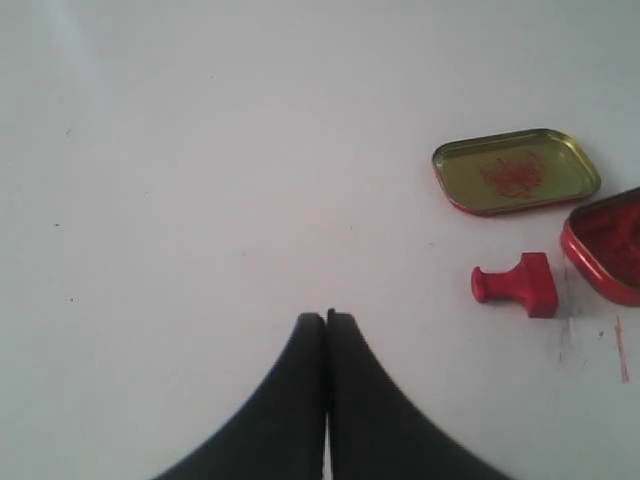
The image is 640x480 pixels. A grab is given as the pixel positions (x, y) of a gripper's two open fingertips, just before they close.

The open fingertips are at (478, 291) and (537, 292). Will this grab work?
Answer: No

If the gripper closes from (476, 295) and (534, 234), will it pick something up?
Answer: No

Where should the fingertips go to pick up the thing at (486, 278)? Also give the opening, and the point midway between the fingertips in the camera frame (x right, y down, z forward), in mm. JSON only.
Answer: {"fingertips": [[458, 264], [570, 319]], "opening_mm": 79, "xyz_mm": [135, 51, 347]}

